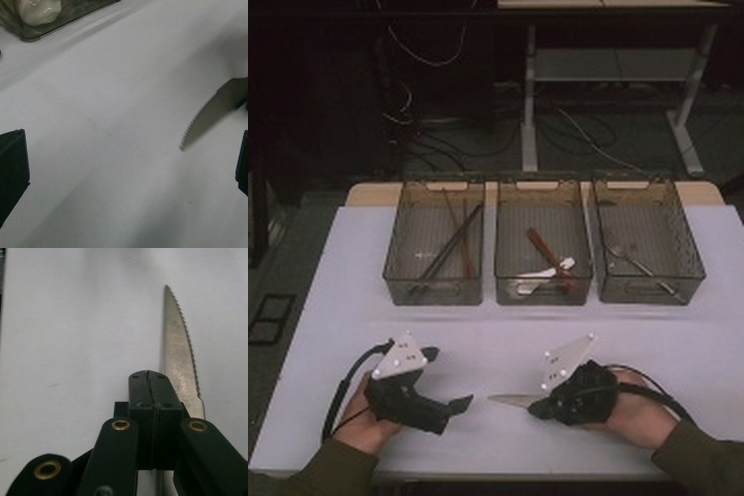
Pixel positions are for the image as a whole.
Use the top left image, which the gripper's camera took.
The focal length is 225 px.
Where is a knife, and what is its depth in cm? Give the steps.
Pixel: (211, 112)
Edge pixels: (205, 103), (219, 120)
Size in pixels = sqrt((219 - 205)^2 + (120 - 103)^2) = 22 px
Real size ≈ 1.7 cm
Distance = focal length * real size / size in pixels = 225 * 1.7 / 22 = 17.4 cm
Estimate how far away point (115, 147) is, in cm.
14.5
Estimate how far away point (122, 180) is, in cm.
13.2
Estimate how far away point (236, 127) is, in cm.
16.6
